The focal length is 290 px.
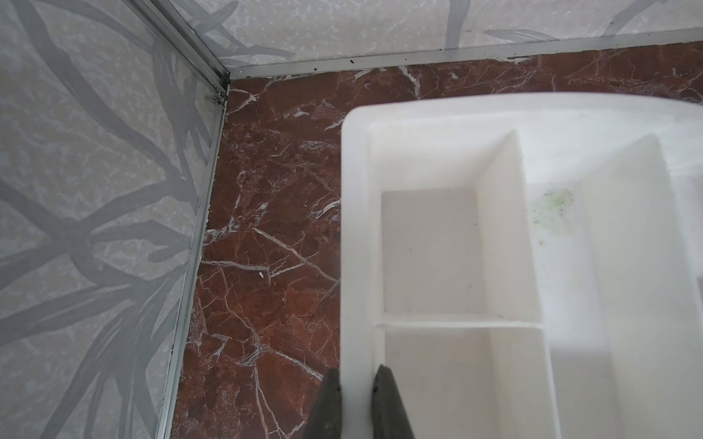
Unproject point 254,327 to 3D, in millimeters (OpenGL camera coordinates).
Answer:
(-125, -131, -375)

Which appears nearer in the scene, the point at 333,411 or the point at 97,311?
the point at 333,411

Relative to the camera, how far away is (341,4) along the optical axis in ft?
1.24

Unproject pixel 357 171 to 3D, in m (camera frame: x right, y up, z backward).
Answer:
(0.002, 0.017, -0.106)

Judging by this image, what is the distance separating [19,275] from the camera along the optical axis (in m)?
0.28

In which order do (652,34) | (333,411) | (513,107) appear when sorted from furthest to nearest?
(652,34)
(513,107)
(333,411)

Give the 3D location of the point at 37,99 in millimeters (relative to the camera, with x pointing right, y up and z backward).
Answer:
(-309, 111, -293)

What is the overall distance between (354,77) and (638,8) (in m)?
0.36

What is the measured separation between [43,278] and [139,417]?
0.733 feet

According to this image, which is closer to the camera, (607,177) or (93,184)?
(607,177)

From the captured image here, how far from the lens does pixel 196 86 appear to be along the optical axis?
483mm

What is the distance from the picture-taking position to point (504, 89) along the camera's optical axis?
374mm

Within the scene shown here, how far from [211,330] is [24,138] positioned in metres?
0.27

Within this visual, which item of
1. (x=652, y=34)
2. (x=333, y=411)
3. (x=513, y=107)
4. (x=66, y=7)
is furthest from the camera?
(x=652, y=34)

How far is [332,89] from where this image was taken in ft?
1.41

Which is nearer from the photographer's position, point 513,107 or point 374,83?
point 513,107

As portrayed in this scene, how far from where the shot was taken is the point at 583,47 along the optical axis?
372mm

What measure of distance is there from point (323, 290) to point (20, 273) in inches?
11.66

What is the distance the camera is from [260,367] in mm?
363

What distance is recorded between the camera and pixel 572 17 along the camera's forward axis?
0.36 metres

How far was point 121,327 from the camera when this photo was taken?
1.230ft

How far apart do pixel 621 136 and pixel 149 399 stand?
570mm

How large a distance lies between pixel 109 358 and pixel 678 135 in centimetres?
53.7
